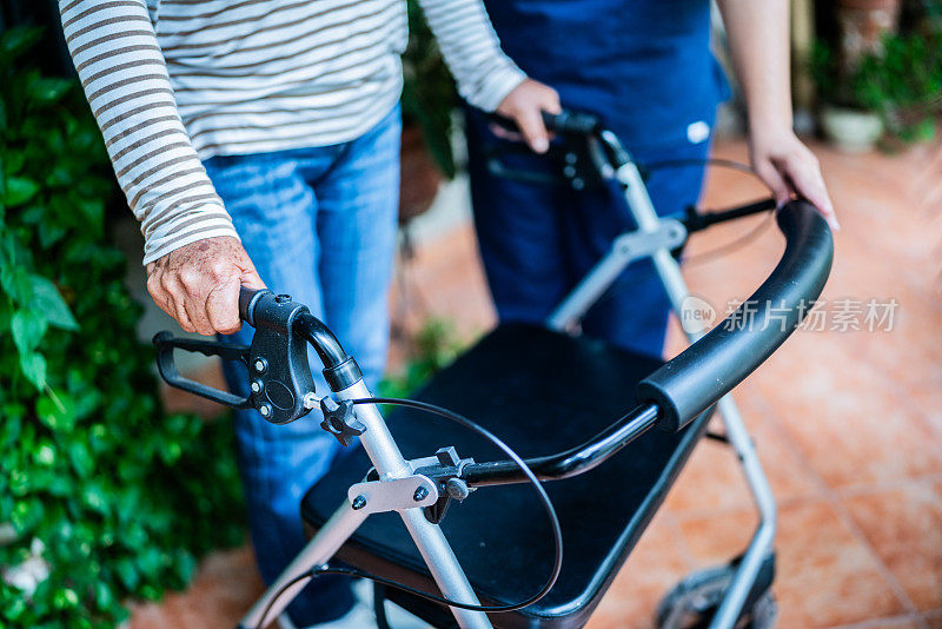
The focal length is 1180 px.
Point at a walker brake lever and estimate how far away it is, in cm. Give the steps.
Location: (260, 359)
Edges: (157, 352), (310, 365)
Size in the image = sqrt((310 - 157)**2 + (365 - 352)**2) = 154 px
Real size ~ 13.0 cm
Depth = focal length * real size / size in the image = 1180 * 13.0 / 154 = 99.6 cm
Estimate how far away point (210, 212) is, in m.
1.031
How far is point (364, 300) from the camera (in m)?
1.442
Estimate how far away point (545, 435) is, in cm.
129.4
